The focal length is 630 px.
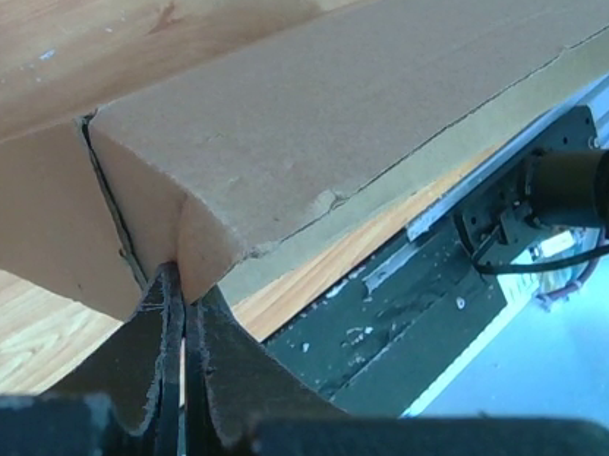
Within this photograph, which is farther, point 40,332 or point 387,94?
point 40,332

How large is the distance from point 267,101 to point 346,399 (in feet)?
1.066

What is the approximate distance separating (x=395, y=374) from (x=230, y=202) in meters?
0.379

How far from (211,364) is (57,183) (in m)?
0.111

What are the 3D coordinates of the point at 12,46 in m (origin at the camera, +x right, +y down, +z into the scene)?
(-0.144, -0.091, 0.291)

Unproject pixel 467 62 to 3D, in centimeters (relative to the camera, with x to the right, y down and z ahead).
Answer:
(4.3, -4.5, 17.8)

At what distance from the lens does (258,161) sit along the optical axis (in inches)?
5.36

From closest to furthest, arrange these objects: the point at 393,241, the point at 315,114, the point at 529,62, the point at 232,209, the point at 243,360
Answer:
the point at 243,360
the point at 232,209
the point at 315,114
the point at 529,62
the point at 393,241

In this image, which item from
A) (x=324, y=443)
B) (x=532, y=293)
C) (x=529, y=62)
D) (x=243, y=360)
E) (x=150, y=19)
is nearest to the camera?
(x=324, y=443)

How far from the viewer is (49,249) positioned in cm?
21.1

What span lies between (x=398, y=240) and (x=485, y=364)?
0.477ft

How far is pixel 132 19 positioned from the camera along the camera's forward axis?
13.07 inches

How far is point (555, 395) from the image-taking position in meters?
0.617

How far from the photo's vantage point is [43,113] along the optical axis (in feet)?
0.995

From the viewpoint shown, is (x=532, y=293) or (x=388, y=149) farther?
(x=532, y=293)

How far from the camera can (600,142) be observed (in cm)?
64.2

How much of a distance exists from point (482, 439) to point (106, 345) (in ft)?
0.231

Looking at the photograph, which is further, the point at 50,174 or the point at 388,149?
the point at 50,174

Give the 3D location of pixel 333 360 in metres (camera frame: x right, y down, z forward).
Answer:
(0.017, 0.089, 0.441)

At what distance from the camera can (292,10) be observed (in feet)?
1.322

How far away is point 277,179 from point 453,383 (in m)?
0.429

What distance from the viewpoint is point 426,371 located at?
0.499 m

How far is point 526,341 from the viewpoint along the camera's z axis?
584mm
